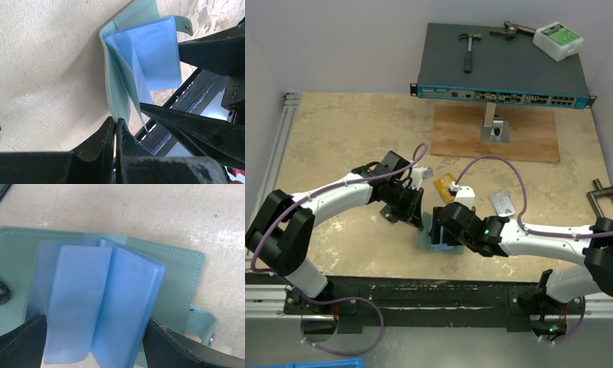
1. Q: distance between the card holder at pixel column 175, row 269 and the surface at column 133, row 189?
7.1 centimetres
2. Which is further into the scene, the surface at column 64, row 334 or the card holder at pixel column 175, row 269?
the card holder at pixel column 175, row 269
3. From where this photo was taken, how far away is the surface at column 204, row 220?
16.9 centimetres
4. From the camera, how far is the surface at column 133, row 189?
17.5 centimetres
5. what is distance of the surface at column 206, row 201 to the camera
16.7 centimetres
